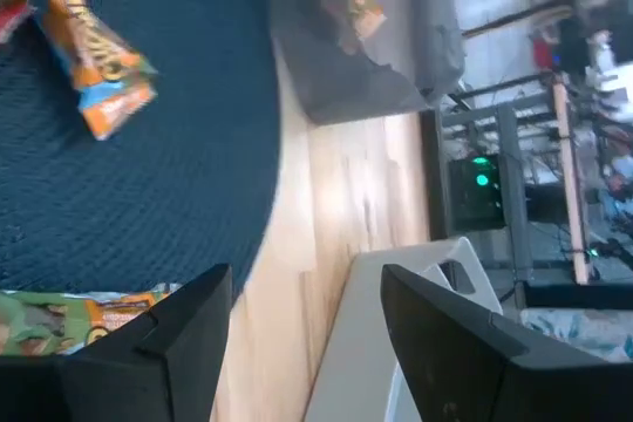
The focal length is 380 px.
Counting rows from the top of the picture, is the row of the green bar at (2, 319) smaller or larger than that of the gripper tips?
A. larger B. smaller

A. larger

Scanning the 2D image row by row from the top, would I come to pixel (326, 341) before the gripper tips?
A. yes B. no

B. no

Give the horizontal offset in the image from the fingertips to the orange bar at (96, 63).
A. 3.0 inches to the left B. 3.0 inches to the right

A. 3.0 inches to the left

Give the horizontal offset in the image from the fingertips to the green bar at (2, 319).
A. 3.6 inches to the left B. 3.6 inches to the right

A. 3.6 inches to the left

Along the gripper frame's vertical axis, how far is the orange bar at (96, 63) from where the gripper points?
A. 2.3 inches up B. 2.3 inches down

A. 2.3 inches up

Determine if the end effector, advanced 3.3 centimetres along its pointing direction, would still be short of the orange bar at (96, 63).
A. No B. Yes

B. Yes

